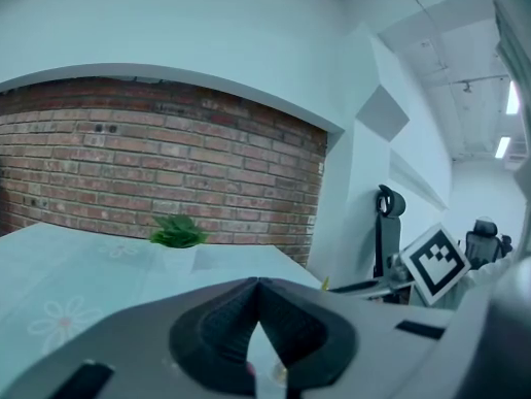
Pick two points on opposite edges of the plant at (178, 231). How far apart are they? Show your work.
Physical span ≈ 12.3 cm
Edge pixels: (156, 231), (203, 231)
Span in the image = 203 - 156 = 47 px
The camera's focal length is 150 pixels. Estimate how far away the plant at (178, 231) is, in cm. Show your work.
Depth = focal length * physical span / span in the image = 150 * 12.3 / 47 = 39.3 cm
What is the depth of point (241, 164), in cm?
67.4
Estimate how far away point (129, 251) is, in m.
0.432
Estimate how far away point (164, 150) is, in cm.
54.6
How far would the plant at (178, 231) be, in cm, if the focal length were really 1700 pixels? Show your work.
Depth = focal length * physical span / span in the image = 1700 * 12.3 / 47 = 444.9 cm
